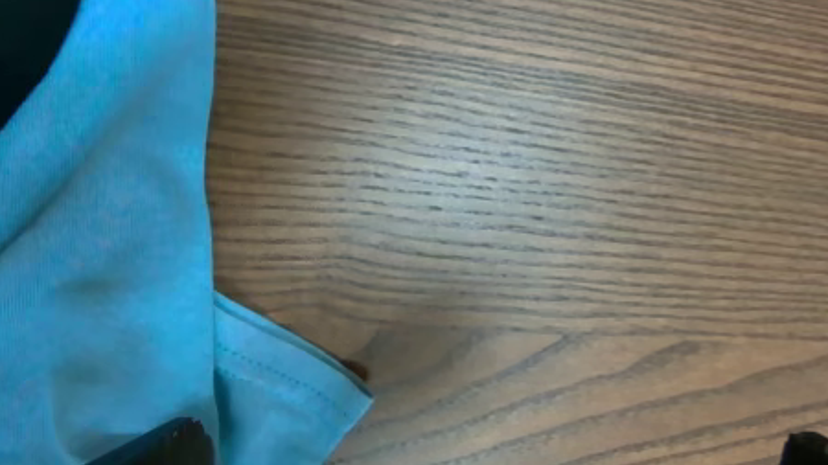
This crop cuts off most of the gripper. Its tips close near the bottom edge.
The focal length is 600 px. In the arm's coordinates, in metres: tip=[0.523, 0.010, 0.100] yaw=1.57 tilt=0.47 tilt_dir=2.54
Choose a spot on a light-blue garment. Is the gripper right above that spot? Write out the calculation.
Light-blue garment: pixel (111, 348)
Where the gripper would land: (407, 321)
Error right in the picture ≈ -0.082 m
Error up in the picture ≈ -0.001 m
Picture right, in the arm's axes = (cos(yaw), sin(yaw)) = (cos(1.57), sin(1.57)) = (0.001, 1.000)
Picture up, in the arm's axes = (-sin(yaw), cos(yaw)) = (-1.000, 0.001)
Move = error right * picture right + error up * picture up = -0.082 * (0.001, 1.000) + (-0.001) * (-1.000, 0.001) = (0.001, -0.082) m
Goal = tip + move = (0.523, 0.010) + (0.001, -0.082) = (0.524, -0.072) m
Length of the move = sqrt(0.001^2 + (-0.082)^2) = 0.082 m
Lined up (within 0.02 m)? 0.082 >= 0.02, so no
